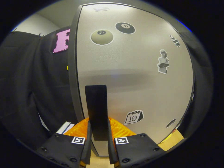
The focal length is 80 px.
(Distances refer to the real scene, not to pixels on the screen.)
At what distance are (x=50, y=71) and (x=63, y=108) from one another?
381mm

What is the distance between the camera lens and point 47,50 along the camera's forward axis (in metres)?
0.447

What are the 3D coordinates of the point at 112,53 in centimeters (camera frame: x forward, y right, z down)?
(12.4, 0.3, -6.3)

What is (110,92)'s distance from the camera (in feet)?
0.434

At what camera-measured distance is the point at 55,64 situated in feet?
1.564

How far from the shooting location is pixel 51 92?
478 mm

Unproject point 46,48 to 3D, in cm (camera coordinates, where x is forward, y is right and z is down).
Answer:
(44.1, -64.6, -43.3)

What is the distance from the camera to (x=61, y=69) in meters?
0.487

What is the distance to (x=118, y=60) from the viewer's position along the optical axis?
0.127 meters

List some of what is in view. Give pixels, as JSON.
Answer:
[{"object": "shoe cabinet door", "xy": [137, 77]}, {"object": "flat black upright handle", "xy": [96, 109]}]

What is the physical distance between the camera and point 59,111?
0.484 metres

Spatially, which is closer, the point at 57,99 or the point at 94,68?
the point at 94,68

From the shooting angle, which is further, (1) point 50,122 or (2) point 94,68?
(1) point 50,122

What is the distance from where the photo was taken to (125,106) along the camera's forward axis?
140mm

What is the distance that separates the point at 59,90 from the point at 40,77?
26.9 cm

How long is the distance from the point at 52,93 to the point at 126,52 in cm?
65.1

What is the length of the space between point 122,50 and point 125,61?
2.5 cm
